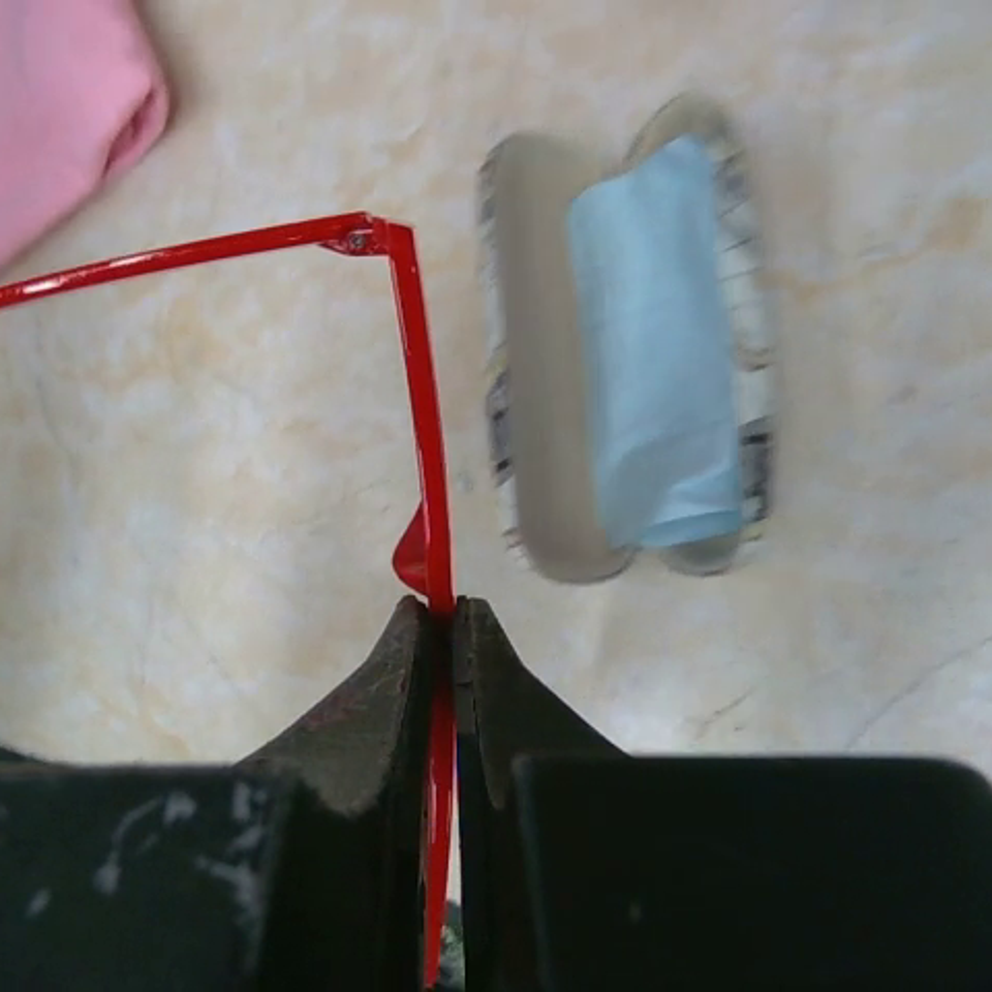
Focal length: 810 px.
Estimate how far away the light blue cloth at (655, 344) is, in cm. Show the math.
True span ≈ 13.6 cm
Edges: (638, 168), (676, 543)
Apparent span = √((676 − 638)² + (543 − 168)²) = 377 px
Depth = focal length × true span / apparent span = 810 × 13.6 / 377 = 29.2 cm
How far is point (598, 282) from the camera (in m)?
0.303
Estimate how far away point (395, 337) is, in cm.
34.2
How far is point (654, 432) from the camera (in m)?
0.285
